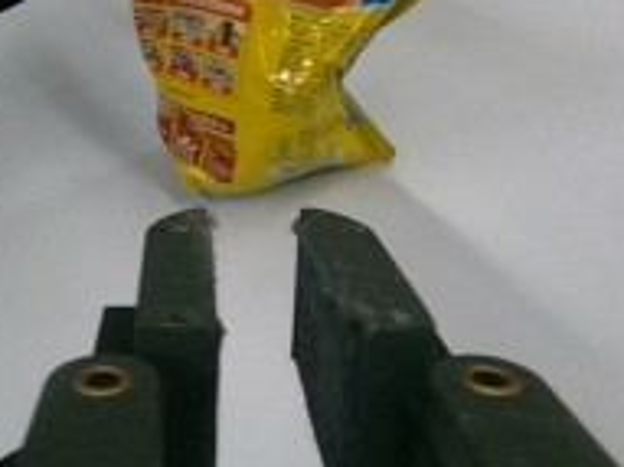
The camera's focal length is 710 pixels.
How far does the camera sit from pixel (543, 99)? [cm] 35.1
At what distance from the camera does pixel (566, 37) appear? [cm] 37.7
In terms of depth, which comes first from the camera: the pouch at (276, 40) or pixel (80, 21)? pouch at (276, 40)
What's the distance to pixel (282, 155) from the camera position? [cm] 29.4
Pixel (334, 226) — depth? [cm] 11.2
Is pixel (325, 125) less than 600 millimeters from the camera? Yes.
